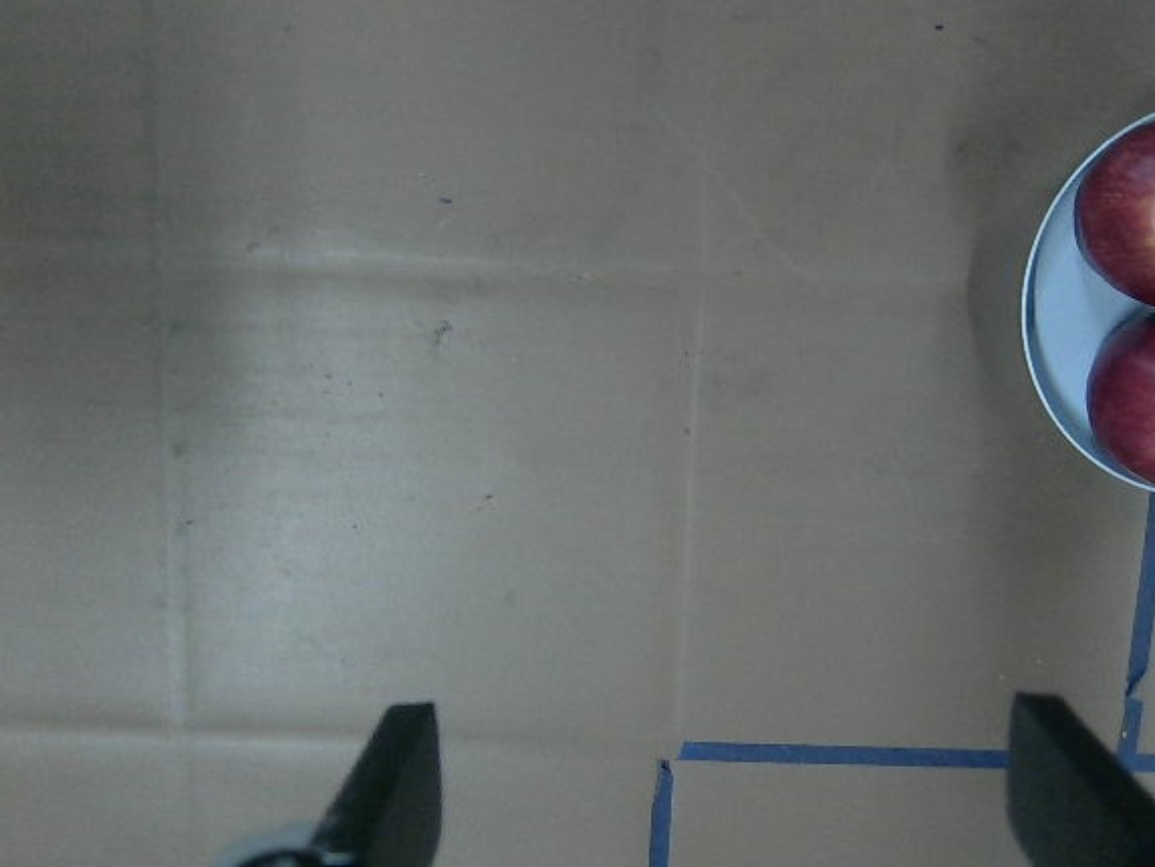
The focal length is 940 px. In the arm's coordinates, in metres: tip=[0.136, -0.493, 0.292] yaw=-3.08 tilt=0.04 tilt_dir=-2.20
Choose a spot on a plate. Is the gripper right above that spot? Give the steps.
Plate: at (1073, 307)
Going straight down, the gripper lands at: (665, 462)
Gap right in the image: about 0.191 m
Gap up in the image: about 0.069 m
Image right, in the arm's axes = (cos(yaw), sin(yaw)) = (cos(-3.08), sin(-3.08)) = (-0.998, -0.062)
Image up, in the arm's axes = (-sin(yaw), cos(yaw)) = (0.062, -0.998)
Move = gap right * image right + gap up * image up = 0.191 * (-0.998, -0.062) + 0.069 * (0.062, -0.998) = (-0.186, -0.081) m
New position = tip + move = (0.136, -0.493) + (-0.186, -0.081) = (-0.050, -0.574) m
Length of the move = sqrt((-0.186)^2 + (-0.081)^2) = 0.203 m
Lined up (within 0.02 m)? 0.203 >= 0.02, so no
